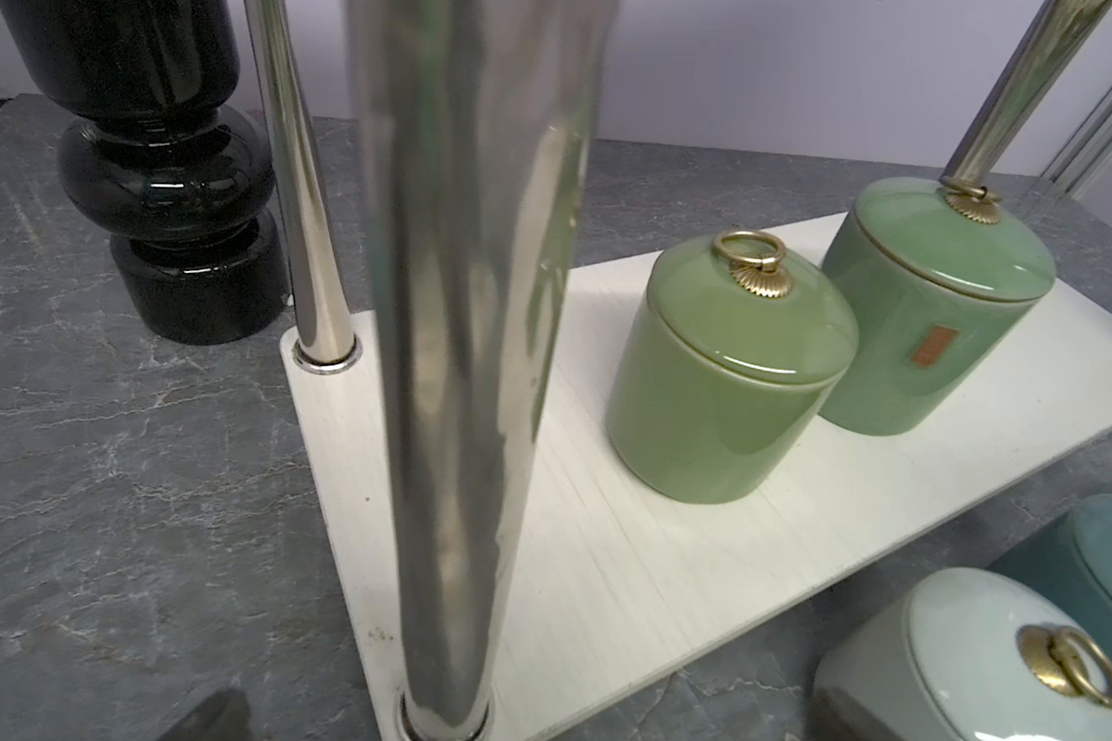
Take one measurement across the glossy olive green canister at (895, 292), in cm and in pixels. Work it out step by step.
Real span ≈ 7.7 cm
Endpoints: (836, 236), (973, 367)
Apparent span = √((973 − 836)² + (367 − 236)²) = 190 px
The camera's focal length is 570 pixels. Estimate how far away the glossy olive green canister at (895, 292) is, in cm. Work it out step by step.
Distance = focal length × real span / apparent span = 570 × 7.7 / 190 = 23.1 cm
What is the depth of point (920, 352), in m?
0.238
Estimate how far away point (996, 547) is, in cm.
32.3
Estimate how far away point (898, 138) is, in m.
0.661
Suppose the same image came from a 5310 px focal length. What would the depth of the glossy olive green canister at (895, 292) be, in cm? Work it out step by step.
Distance = focal length × real span / apparent span = 5310 × 7.7 / 190 = 215.2 cm
